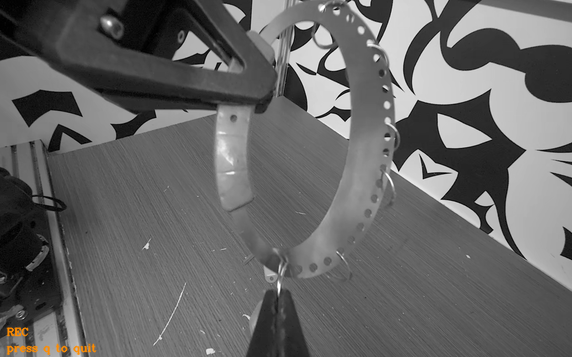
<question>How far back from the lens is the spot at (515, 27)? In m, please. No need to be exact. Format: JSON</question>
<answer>{"answer_m": 0.43}</answer>
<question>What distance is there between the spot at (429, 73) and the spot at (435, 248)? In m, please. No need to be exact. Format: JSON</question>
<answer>{"answer_m": 0.38}</answer>
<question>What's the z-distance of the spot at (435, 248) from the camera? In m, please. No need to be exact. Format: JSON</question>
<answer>{"answer_m": 0.48}</answer>
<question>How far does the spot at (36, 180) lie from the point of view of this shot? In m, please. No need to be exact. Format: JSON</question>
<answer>{"answer_m": 0.42}</answer>
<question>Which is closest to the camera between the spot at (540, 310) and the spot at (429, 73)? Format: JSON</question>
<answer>{"answer": "spot at (540, 310)"}</answer>
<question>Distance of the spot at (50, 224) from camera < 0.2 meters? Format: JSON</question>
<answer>{"answer": false}</answer>
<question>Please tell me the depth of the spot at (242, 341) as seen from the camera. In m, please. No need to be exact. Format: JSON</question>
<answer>{"answer_m": 0.31}</answer>
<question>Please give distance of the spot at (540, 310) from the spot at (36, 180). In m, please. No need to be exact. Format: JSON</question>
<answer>{"answer_m": 0.98}</answer>
